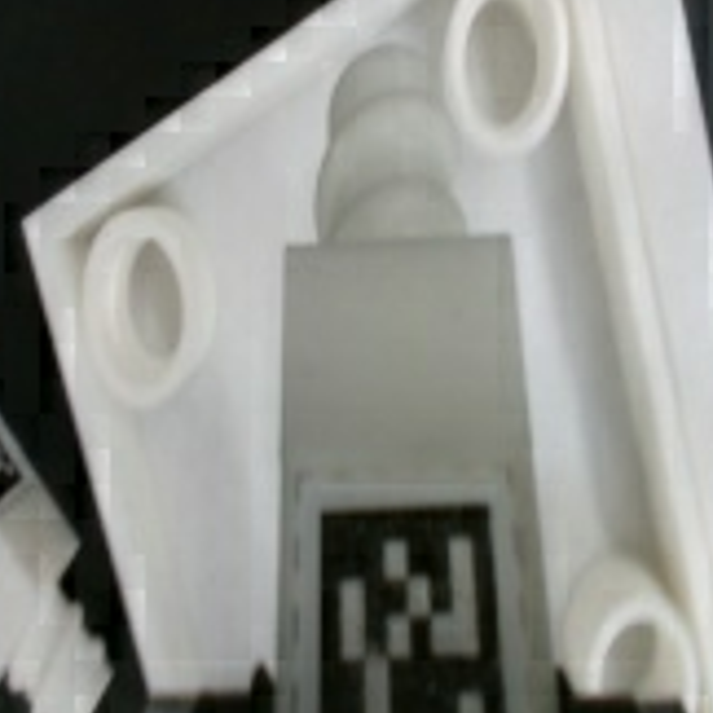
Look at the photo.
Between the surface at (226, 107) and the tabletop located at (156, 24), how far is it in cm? approx 4.5 cm
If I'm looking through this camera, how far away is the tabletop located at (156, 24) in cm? Looks like 22.5 cm.
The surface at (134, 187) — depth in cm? It's about 20.2 cm away.
